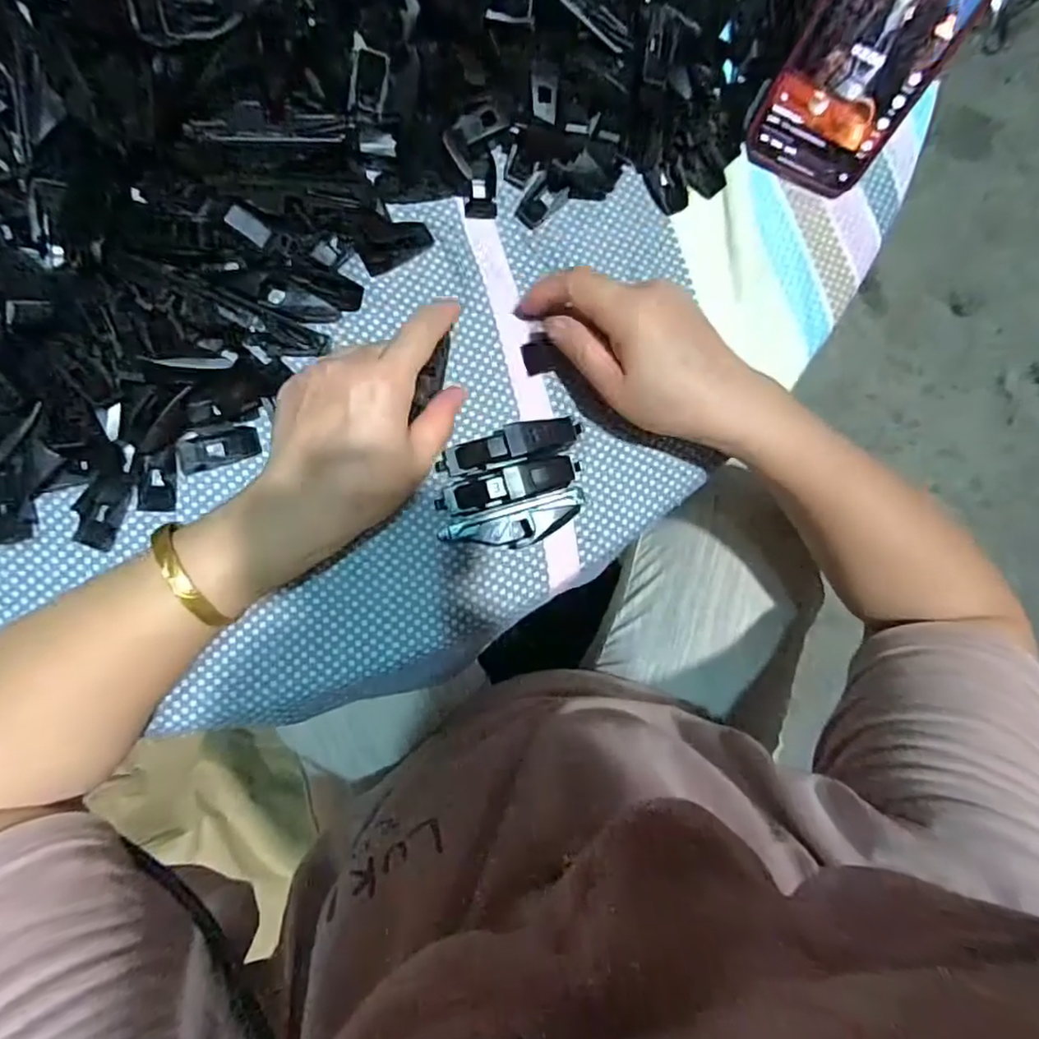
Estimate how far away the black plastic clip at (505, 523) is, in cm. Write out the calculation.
Opposite edges: (441, 541), (584, 498)
True span ~ 8.1 cm
Apparent span = sqrt((584 - 441)**2 + (541 - 498)**2) = 149 px
Focal length ~ 600 px
Depth = focal length * true span / apparent span = 600 * 8.1 / 149 = 32.6 cm
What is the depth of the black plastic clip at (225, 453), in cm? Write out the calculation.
Opposite edges: (177, 459), (259, 437)
True span ~ 4.5 cm
Apparent span = sqrt((259 - 177)**2 + (459 - 437)**2) = 85 px
Depth = focal length * true span / apparent span = 600 * 4.5 / 85 = 31.8 cm
